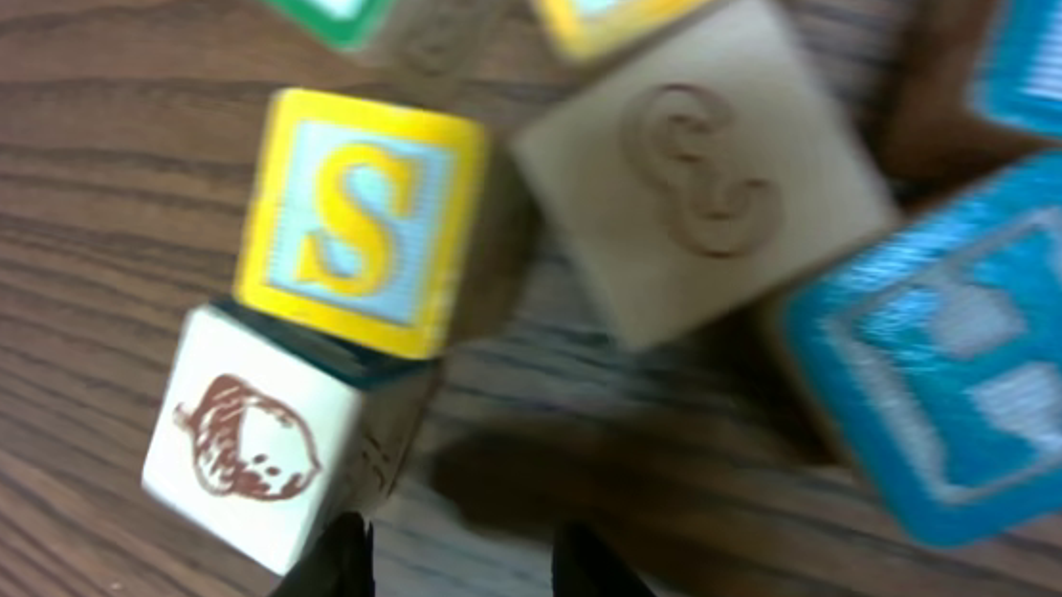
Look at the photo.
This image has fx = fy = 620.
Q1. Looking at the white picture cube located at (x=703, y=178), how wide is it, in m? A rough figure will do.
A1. 0.03 m

